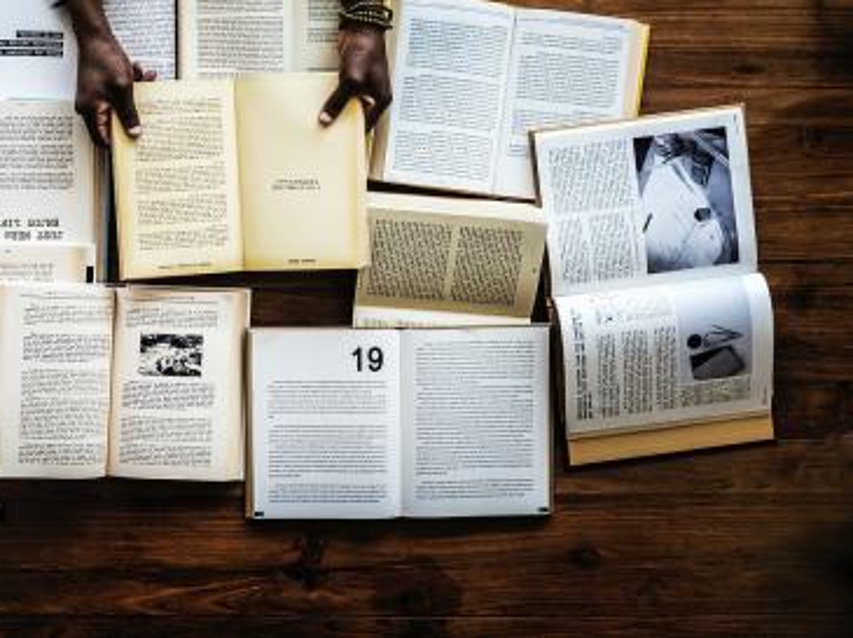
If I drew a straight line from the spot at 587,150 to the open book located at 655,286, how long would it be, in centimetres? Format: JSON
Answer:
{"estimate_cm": 16}
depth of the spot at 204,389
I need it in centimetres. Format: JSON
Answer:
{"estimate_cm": 171}
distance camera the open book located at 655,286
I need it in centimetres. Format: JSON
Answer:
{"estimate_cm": 173}
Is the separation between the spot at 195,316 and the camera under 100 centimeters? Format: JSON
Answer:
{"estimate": false}
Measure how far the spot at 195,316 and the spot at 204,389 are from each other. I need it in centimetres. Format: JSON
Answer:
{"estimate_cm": 8}
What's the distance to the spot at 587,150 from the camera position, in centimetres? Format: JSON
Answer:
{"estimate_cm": 173}
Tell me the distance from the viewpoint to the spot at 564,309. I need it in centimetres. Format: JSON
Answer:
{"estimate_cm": 172}
